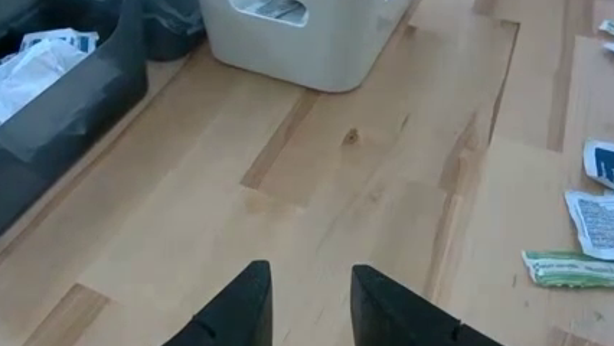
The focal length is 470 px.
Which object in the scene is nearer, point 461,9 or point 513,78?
point 513,78

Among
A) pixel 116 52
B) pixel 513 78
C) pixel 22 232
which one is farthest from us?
pixel 513 78

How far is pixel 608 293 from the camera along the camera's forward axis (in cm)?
25.5

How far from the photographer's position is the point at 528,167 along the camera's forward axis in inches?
12.37

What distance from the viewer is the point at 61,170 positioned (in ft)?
0.970

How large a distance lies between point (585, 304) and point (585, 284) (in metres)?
0.011

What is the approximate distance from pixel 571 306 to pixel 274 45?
246mm

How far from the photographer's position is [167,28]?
369mm

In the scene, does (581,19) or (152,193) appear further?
(581,19)

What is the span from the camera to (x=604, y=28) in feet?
1.413

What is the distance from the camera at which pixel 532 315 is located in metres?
0.245

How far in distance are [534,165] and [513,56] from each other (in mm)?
123

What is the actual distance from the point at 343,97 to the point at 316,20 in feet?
0.218

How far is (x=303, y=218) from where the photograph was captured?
281mm

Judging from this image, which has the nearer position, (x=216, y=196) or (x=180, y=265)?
(x=180, y=265)

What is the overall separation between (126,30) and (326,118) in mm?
150

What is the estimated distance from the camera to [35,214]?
0.277 m

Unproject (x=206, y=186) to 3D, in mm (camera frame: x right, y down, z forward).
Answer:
(-65, 9, 296)

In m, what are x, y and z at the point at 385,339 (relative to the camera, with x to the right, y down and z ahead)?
(0.014, 0.029, 0.082)

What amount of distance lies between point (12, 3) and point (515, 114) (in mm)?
395

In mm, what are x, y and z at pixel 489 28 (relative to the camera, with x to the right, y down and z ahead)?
(158, -126, 427)

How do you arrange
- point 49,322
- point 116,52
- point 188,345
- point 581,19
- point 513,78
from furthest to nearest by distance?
point 581,19 > point 513,78 > point 116,52 > point 49,322 > point 188,345

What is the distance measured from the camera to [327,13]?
305 mm
